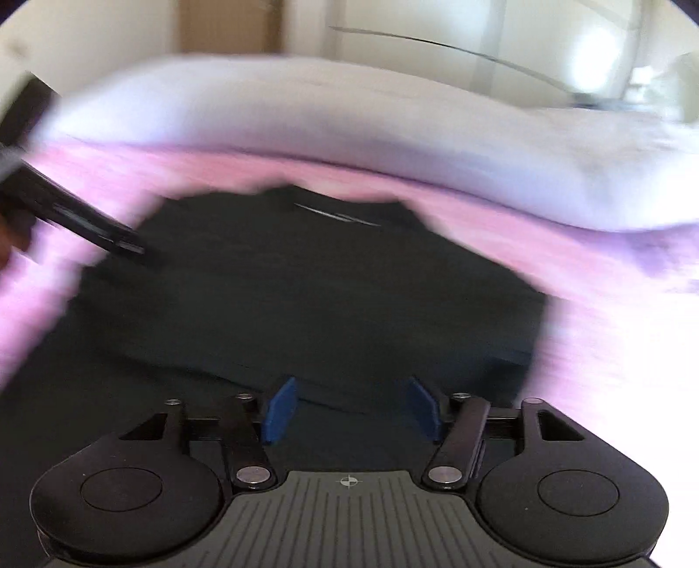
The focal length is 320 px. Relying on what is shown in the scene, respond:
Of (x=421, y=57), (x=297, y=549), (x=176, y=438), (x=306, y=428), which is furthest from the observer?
(x=421, y=57)

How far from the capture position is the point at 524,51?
1102 mm

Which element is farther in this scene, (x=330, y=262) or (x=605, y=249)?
(x=605, y=249)

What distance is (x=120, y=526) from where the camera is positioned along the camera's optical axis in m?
0.033

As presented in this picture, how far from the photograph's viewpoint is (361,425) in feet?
0.706

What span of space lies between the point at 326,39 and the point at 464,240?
169.9cm

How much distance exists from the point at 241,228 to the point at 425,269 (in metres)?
0.217

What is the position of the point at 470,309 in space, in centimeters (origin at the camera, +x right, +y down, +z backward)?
(11.8, 0.9, -29.5)

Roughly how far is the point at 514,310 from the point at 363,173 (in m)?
0.310

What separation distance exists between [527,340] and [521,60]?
1.724 metres

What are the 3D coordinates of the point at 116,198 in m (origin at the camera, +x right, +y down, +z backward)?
(-0.384, -0.168, -0.410)

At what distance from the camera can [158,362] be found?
231 millimetres

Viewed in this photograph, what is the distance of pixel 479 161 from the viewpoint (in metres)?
0.418

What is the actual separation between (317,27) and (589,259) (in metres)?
1.789

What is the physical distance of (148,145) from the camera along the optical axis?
1.770 feet

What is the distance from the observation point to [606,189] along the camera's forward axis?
15.01 inches

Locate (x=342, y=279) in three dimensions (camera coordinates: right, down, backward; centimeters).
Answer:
(-0.6, -2.0, -31.3)

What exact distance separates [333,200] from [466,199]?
209 mm

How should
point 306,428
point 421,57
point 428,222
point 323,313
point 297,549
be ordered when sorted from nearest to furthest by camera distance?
1. point 297,549
2. point 306,428
3. point 323,313
4. point 428,222
5. point 421,57

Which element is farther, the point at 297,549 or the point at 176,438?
the point at 176,438

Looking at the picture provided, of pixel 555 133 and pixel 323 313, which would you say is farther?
pixel 555 133

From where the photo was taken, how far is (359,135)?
44.0cm

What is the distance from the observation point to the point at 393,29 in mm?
1250
